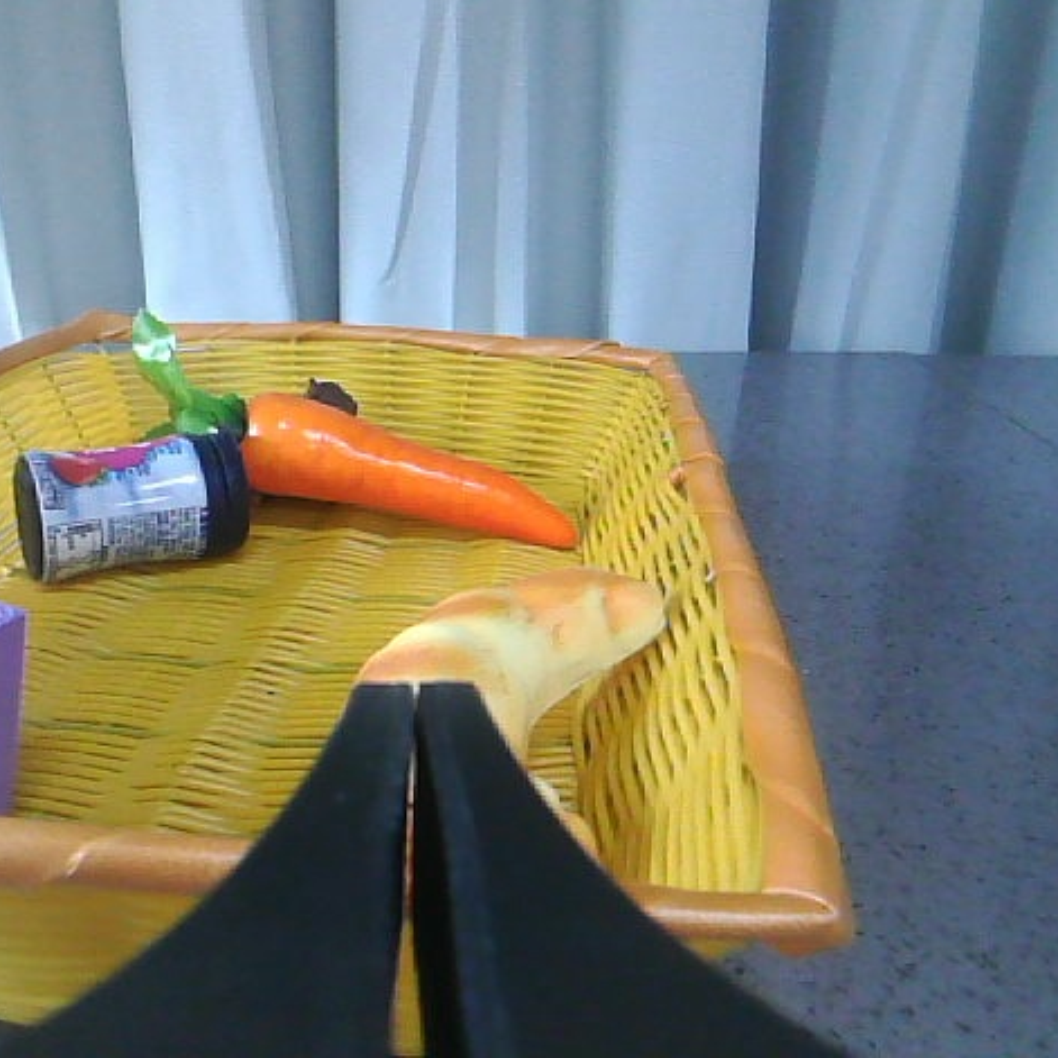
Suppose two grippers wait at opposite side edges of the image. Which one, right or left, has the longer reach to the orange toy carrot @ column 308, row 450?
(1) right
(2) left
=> (1) right
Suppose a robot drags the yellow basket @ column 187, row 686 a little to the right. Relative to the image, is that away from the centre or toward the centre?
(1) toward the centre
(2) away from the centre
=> (1) toward the centre
